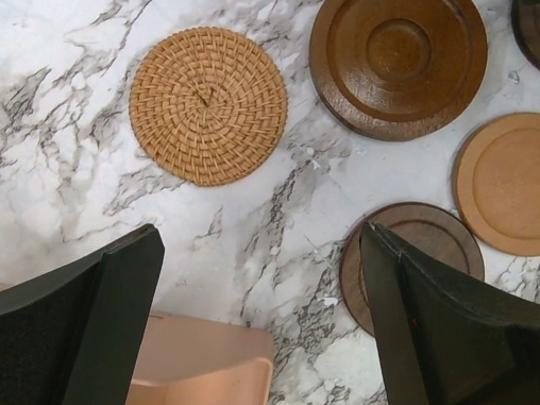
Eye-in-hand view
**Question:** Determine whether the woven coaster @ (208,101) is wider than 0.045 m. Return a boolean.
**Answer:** True

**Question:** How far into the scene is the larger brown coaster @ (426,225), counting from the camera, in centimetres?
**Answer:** 25.8 cm.

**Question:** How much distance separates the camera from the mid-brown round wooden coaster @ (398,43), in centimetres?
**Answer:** 25.9 cm.

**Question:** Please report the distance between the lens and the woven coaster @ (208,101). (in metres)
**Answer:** 0.259 m.

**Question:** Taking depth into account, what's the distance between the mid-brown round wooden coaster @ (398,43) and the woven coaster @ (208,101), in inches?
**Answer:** 4.9 in.

